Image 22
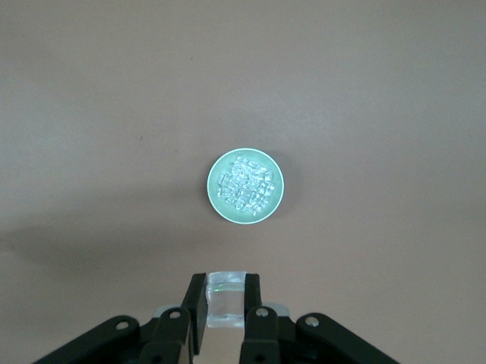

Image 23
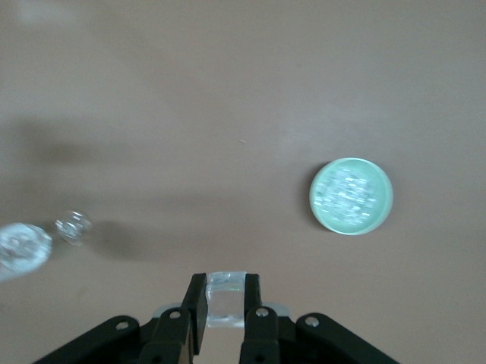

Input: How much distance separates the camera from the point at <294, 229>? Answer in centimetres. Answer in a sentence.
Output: From the lens, the point at <294, 229> is about 57.1 centimetres away.
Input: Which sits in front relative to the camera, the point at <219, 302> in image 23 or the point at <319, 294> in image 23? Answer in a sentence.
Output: Of the point at <219, 302> in image 23 and the point at <319, 294> in image 23, nearest the camera position is the point at <219, 302> in image 23.
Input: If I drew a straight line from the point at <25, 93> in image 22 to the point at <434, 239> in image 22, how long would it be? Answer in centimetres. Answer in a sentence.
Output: The point at <25, 93> in image 22 and the point at <434, 239> in image 22 sit about 84.1 centimetres from each other.
